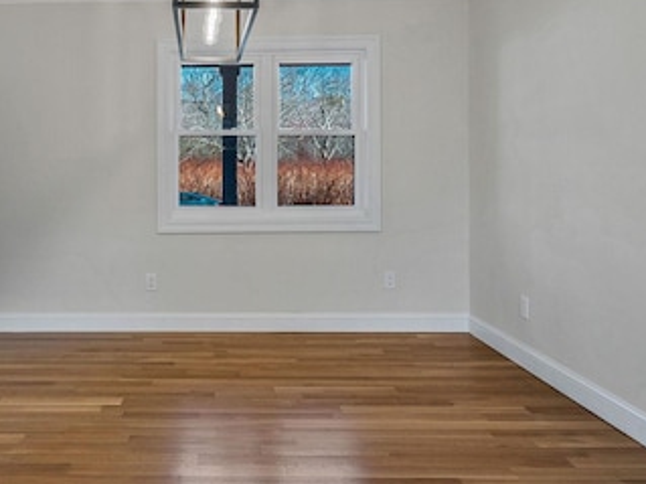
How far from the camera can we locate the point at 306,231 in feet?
14.5

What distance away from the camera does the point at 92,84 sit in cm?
401

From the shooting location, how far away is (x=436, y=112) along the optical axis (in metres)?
4.49

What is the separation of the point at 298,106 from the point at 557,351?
2.31 metres

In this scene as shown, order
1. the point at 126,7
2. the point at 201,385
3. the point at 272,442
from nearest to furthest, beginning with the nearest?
the point at 272,442 < the point at 201,385 < the point at 126,7

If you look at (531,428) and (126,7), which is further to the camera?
(126,7)

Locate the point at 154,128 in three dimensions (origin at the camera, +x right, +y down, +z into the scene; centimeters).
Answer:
(-124, -83, 412)

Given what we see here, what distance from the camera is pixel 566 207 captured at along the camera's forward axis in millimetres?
3424

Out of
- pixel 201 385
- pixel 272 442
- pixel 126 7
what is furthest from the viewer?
pixel 126 7

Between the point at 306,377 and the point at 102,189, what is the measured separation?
1989 mm

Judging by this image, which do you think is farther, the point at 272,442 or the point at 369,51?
the point at 369,51

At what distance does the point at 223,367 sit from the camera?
357 cm

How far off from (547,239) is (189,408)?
2183 millimetres

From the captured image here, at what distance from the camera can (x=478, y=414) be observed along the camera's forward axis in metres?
3.14

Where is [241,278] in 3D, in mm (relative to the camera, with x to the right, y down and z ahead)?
(-622, 263, 4355)

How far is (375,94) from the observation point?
173 inches

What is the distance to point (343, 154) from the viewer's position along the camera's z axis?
4508 mm

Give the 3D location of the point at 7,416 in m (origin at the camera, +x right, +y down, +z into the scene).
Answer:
(-1.52, 0.84, 2.68)

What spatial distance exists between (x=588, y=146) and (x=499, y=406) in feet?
4.49

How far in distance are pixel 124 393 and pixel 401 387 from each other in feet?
4.92

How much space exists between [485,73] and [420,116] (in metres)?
0.52

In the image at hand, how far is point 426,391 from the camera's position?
3.39m

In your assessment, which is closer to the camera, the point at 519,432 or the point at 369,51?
the point at 519,432
